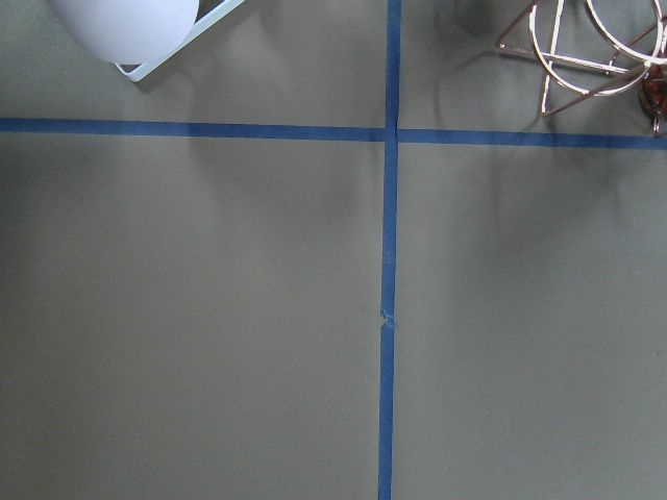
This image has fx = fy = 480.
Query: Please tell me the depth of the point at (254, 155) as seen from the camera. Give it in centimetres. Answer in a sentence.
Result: The scene depth at the point at (254, 155) is 34.8 centimeters.
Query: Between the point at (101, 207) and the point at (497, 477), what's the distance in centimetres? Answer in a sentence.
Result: The distance separating the point at (101, 207) and the point at (497, 477) is roughly 35.2 centimeters.
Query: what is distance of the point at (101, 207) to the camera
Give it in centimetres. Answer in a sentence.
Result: The point at (101, 207) has a depth from the camera of 34.4 centimeters.
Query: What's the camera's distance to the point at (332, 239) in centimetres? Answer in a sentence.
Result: From the lens, the point at (332, 239) is about 35.3 centimeters away.
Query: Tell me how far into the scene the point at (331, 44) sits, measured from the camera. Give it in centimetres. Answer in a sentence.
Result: The scene depth at the point at (331, 44) is 34.9 centimeters.
